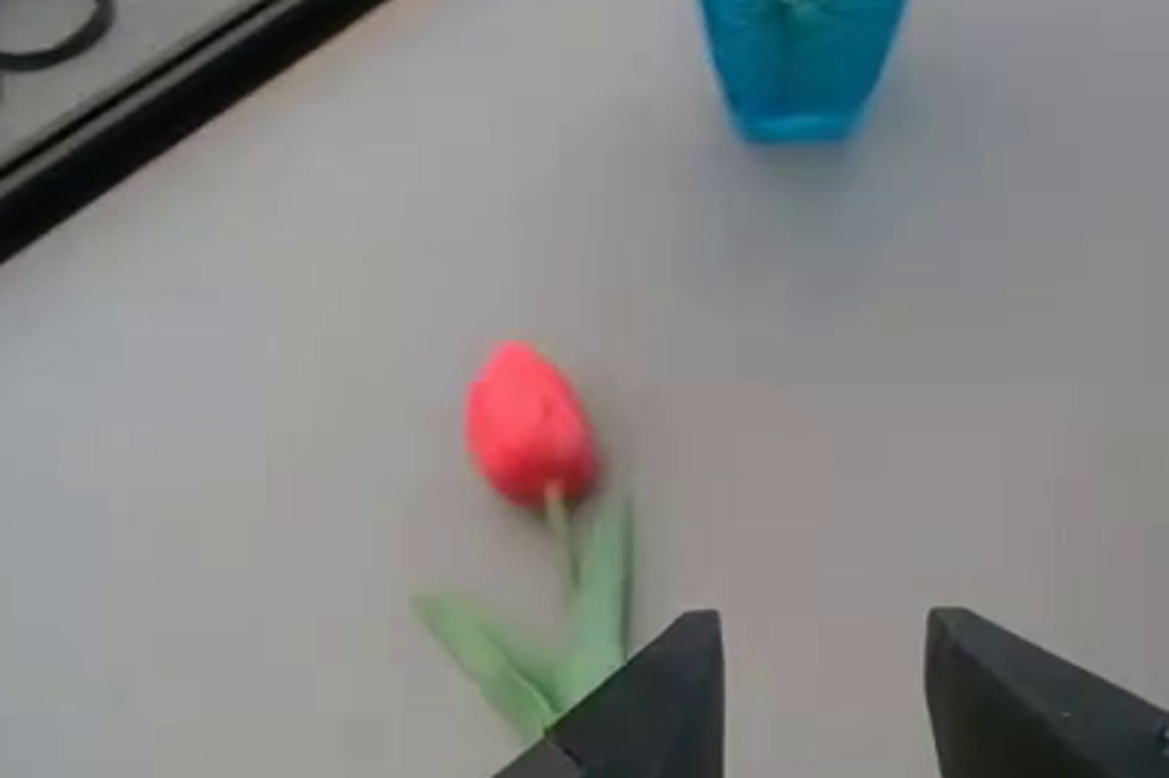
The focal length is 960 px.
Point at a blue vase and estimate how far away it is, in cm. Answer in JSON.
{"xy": [800, 28], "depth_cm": 29.0}
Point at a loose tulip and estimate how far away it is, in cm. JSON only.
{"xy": [528, 424], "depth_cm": 25.8}
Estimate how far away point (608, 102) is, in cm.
36.3
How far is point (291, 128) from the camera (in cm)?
36.1
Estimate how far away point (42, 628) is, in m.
0.264
